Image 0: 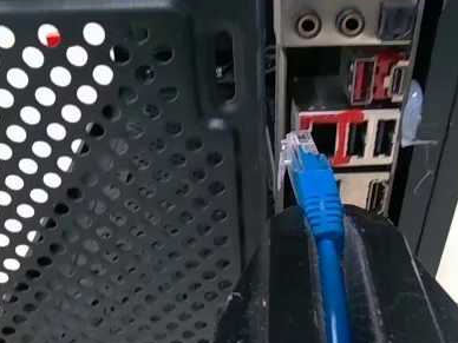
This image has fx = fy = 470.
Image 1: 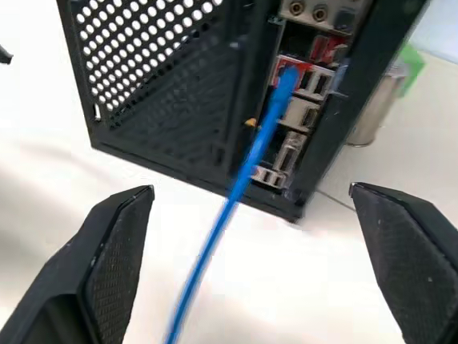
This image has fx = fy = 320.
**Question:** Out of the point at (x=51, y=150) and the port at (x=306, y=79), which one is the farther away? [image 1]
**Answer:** My answer is the point at (x=51, y=150).

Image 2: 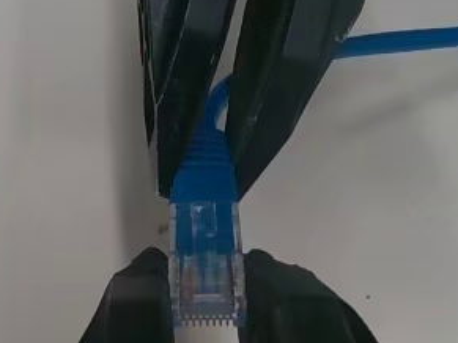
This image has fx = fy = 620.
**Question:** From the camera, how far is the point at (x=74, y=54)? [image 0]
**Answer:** Close to 12.1 cm.

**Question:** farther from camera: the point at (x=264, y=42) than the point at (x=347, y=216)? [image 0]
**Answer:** yes

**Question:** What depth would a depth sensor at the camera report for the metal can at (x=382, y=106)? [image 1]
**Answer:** Its depth is about 30.9 cm.

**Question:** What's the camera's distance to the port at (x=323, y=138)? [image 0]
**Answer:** The camera is 14.3 cm from the port at (x=323, y=138).

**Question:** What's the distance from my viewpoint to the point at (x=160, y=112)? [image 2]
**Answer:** 9.8 cm from the camera.

